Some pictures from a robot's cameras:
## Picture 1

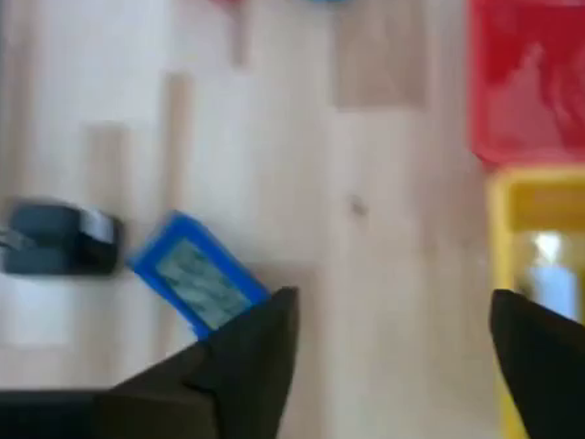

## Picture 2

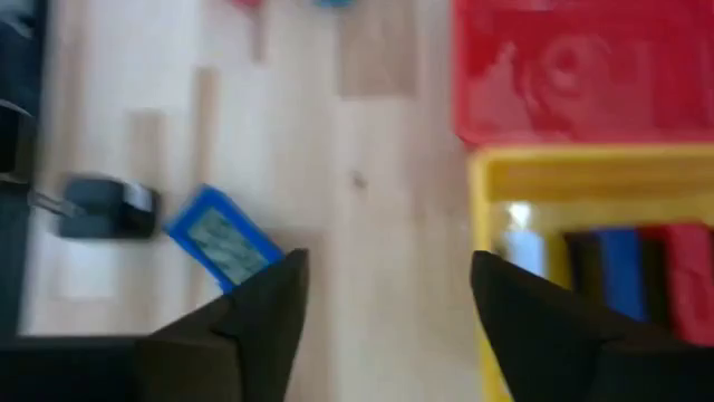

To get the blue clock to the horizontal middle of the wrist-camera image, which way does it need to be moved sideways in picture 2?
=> right
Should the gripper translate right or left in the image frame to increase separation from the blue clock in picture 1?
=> right
